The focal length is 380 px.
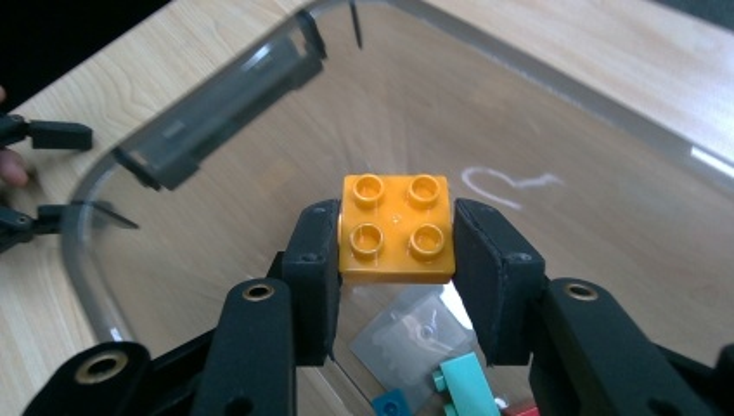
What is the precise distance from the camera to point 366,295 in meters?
0.232

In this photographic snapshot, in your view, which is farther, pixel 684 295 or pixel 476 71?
pixel 476 71

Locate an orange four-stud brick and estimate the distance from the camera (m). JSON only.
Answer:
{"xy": [397, 227], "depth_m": 0.105}

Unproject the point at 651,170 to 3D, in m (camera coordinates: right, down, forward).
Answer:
(0.184, -0.024, 0.240)

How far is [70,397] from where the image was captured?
1.88 inches

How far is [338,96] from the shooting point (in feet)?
0.982

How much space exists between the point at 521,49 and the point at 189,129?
0.261 m

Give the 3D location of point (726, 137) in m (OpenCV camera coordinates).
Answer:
(0.233, -0.045, 0.242)

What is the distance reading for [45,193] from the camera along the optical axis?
310mm

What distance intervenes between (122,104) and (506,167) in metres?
0.336

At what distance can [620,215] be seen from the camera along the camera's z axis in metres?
0.231

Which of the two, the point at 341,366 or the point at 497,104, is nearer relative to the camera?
the point at 341,366

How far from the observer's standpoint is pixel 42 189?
1.024 ft

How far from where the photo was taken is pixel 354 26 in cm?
16.8

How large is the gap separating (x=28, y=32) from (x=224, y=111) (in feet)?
1.944

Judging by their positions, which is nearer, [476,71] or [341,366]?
[341,366]

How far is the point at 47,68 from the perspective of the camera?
0.528 meters

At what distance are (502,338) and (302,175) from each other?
0.222 meters
